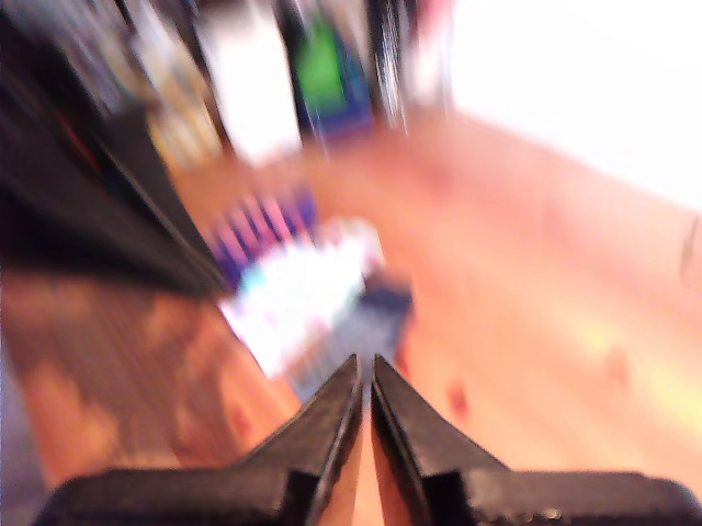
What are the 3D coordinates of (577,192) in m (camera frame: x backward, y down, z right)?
(-0.626, -0.088, 0.274)

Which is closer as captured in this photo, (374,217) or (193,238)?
(193,238)

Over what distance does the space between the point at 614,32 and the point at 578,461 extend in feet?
1.696

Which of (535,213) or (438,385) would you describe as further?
(535,213)

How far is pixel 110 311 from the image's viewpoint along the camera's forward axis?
1.679ft

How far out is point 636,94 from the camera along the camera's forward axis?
632 millimetres

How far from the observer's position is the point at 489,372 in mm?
437

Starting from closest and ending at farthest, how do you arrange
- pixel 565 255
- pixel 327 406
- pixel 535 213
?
pixel 327 406, pixel 565 255, pixel 535 213

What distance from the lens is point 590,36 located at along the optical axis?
2.102 feet

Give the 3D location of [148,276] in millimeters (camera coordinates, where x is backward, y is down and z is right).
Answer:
(-173, 5, -72)

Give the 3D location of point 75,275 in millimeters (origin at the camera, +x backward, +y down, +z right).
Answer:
(-184, 5, -103)

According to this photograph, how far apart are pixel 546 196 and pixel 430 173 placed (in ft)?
0.494

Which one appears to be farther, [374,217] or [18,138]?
[374,217]

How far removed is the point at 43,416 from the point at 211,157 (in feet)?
1.378

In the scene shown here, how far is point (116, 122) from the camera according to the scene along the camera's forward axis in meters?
0.180

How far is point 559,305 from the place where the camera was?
491 mm

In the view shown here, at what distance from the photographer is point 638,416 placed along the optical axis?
401mm

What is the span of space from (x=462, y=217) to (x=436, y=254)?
0.076 m

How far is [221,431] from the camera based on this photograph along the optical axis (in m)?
0.408

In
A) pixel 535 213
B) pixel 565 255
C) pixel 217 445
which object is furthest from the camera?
pixel 535 213

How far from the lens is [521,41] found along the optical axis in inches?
28.26

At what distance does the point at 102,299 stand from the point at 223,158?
284mm

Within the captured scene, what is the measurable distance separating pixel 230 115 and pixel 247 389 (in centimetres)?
43.1
